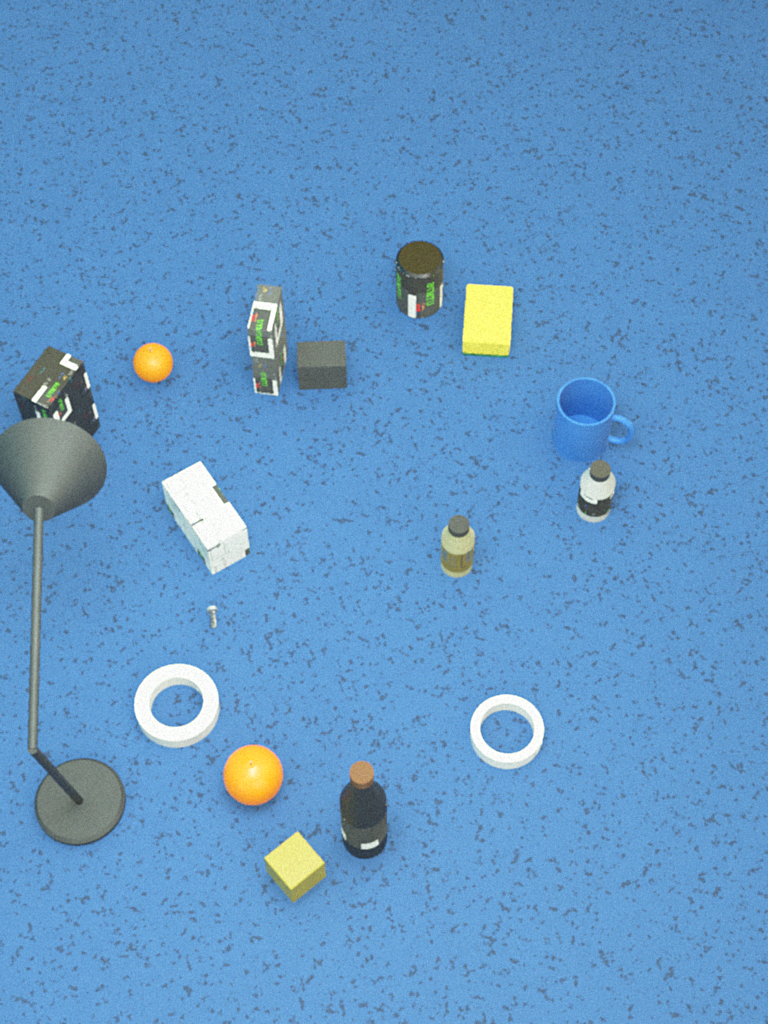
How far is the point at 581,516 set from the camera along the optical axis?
2562mm

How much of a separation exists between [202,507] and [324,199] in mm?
665

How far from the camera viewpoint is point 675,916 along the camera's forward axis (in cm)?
225.8

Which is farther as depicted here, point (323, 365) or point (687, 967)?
point (323, 365)

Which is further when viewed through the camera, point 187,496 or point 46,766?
point 187,496

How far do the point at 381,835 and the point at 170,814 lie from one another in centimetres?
29.6

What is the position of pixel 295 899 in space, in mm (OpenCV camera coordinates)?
(-116, 507, 2266)

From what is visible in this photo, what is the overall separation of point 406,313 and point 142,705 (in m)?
0.775

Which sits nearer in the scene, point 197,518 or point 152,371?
point 197,518

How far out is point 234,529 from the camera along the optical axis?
97.14 inches

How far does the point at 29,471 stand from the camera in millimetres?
2095

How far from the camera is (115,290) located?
278.5cm

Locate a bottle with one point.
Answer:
(596, 492)

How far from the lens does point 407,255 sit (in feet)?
8.783

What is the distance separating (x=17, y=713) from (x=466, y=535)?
673 millimetres

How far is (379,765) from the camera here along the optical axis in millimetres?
2368

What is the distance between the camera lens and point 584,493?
2.508 m

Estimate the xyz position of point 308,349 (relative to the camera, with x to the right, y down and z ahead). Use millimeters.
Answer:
(-115, -248, 2648)
